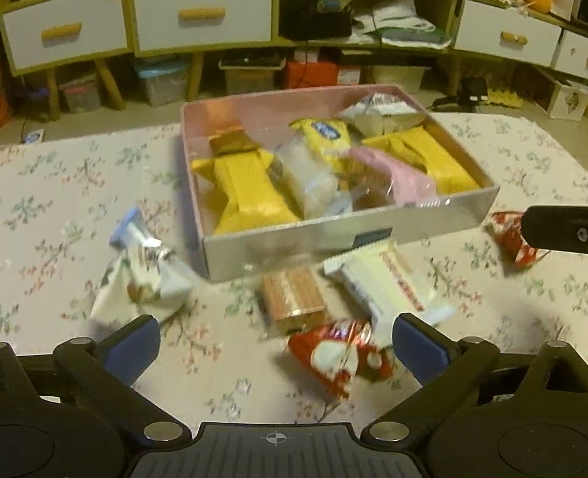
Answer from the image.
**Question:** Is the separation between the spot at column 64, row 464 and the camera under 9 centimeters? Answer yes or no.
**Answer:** Yes.

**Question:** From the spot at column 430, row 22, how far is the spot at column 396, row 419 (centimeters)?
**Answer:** 126 centimeters.

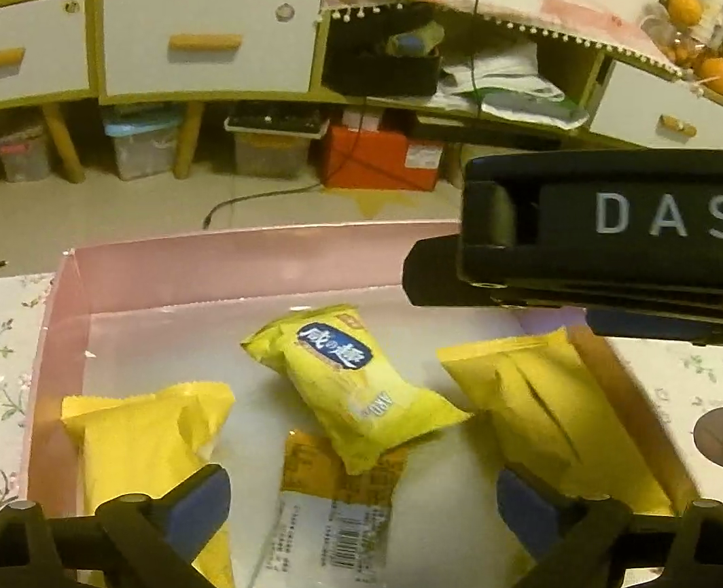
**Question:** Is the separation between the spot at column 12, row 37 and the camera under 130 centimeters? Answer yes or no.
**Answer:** Yes.

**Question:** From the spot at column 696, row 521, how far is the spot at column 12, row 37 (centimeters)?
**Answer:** 100 centimeters.

